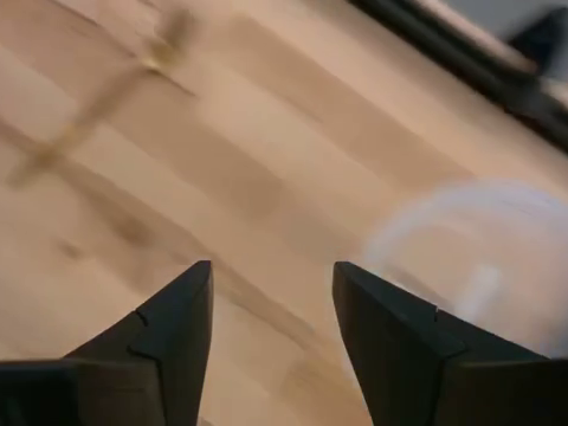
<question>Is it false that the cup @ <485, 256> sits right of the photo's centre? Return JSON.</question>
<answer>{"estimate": "no"}</answer>
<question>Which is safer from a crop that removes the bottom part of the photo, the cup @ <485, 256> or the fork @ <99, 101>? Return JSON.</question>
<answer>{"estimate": "the fork"}</answer>
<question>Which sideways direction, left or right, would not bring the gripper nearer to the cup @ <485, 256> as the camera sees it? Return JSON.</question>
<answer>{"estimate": "left"}</answer>
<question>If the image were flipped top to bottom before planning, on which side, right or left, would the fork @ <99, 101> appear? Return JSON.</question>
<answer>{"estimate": "left"}</answer>
